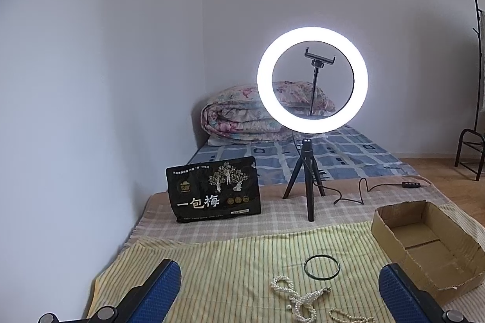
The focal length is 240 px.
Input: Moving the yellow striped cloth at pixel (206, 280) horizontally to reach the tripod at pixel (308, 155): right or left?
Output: right
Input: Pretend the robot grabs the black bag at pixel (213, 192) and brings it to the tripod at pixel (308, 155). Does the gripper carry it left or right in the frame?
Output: right
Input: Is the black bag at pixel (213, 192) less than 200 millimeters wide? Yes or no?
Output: yes
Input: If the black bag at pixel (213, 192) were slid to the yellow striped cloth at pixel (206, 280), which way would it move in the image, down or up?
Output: down
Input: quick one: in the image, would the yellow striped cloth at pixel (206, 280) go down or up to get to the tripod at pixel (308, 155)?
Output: up
